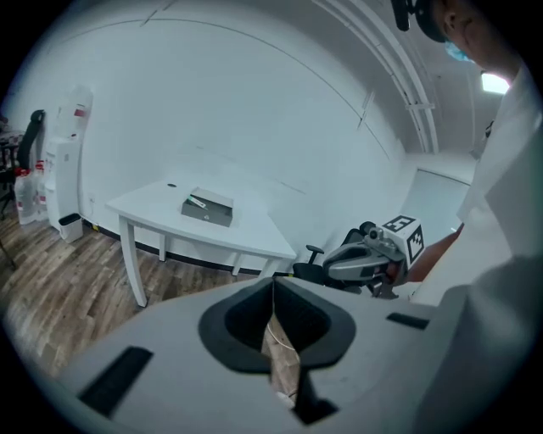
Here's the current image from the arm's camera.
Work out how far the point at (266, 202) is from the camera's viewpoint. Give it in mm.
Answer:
1094
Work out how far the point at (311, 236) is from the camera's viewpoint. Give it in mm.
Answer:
1412
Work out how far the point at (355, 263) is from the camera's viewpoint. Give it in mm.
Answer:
182
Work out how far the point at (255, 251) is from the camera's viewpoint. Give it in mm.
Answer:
536
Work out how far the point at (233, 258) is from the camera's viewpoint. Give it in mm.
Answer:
1211
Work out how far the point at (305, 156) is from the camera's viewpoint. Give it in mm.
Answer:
1032
